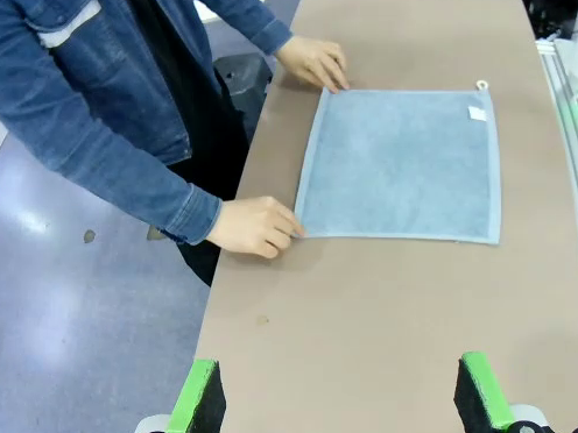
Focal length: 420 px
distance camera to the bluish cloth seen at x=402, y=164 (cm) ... 72.7
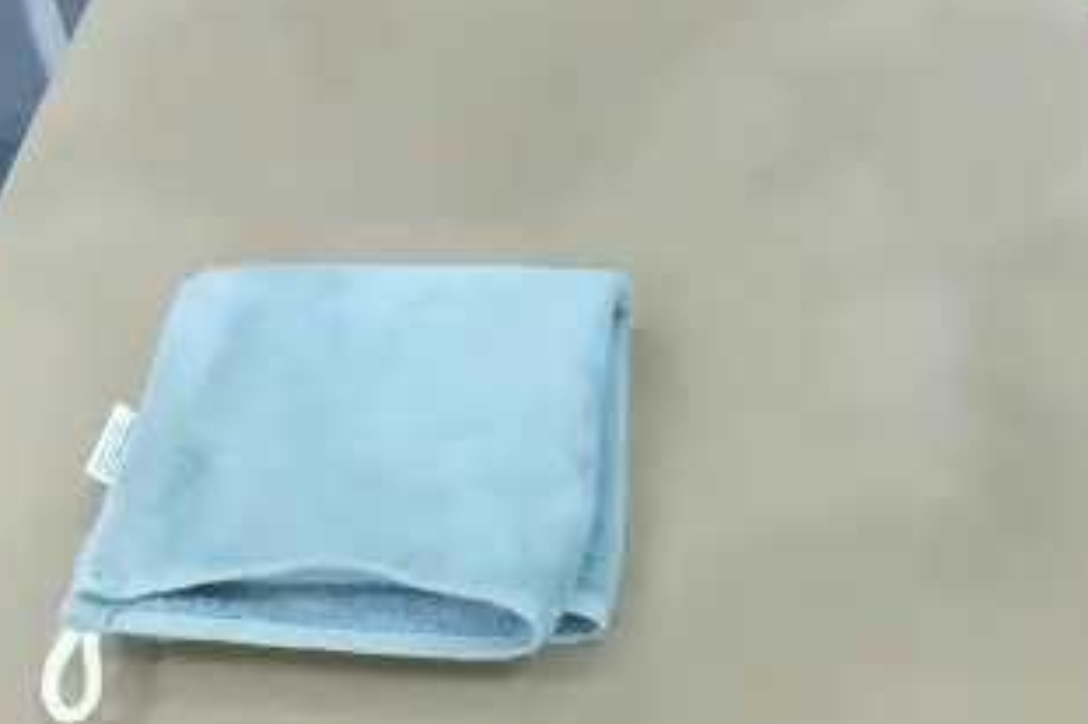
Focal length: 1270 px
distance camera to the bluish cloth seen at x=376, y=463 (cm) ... 46.7
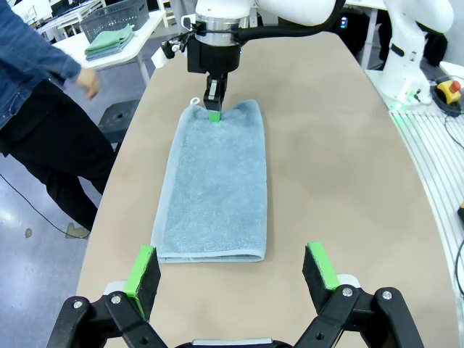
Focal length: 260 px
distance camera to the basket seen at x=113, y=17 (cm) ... 95.9
